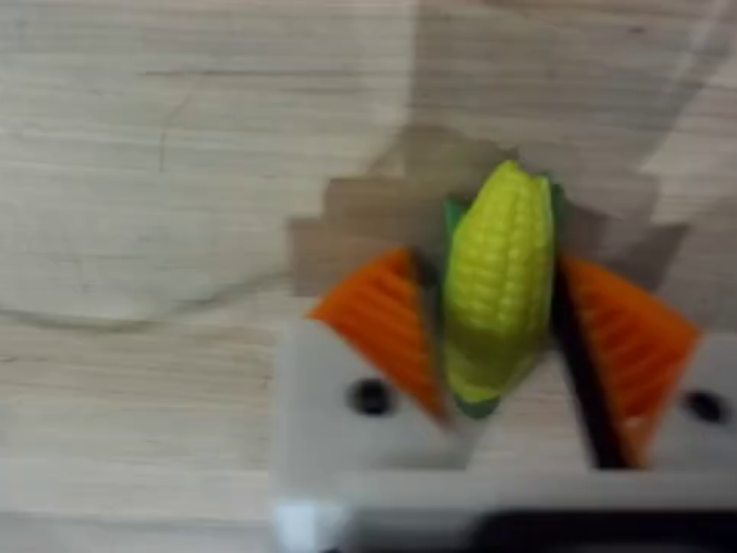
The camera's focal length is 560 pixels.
Find the real distance, not the image one, between pixel x=188, y=129 and pixel x=677, y=203.
(A) 34.2 cm
(B) 23.2 cm
(C) 50.4 cm
(D) 15.8 cm

D

Camera distance of pixel x=567, y=112?
(A) 17.2 cm
(B) 9.1 cm

A

Report the depth value at pixel x=657, y=105.
(A) 11.2 cm
(B) 7.3 cm
(C) 4.7 cm
(D) 17.2 cm

D

